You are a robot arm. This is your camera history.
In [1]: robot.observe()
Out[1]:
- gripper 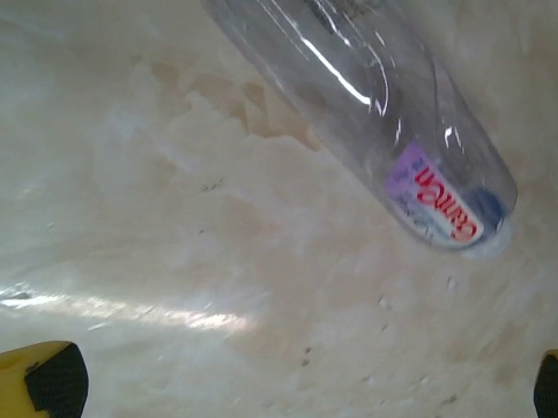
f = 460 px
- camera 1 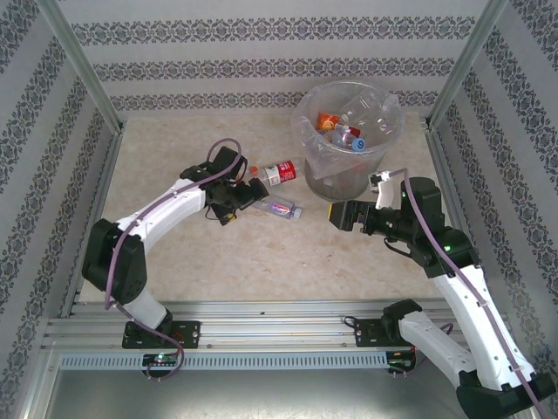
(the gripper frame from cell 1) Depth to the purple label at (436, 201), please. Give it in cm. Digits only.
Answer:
18.0
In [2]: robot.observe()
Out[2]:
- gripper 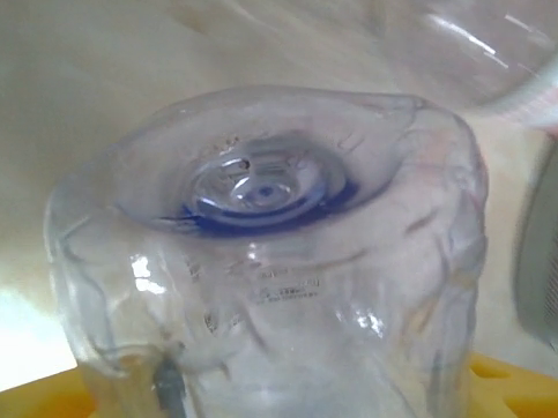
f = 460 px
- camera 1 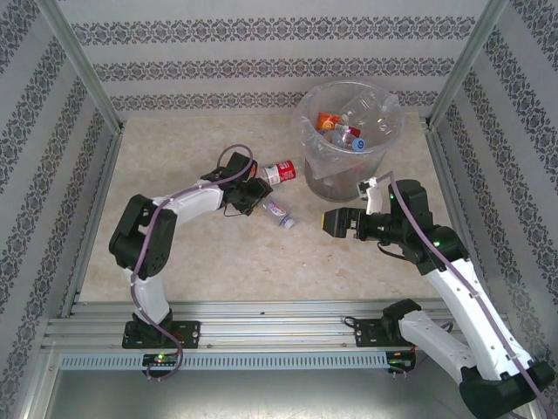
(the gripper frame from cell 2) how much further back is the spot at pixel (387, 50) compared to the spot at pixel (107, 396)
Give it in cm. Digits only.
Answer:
6.9
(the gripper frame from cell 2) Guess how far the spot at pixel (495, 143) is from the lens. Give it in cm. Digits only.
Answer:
18.7
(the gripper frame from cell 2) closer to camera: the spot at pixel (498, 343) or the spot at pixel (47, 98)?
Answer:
spot at pixel (47, 98)
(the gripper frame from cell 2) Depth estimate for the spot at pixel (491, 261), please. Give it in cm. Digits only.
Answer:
22.0
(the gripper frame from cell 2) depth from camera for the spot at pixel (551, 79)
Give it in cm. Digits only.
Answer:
9.3
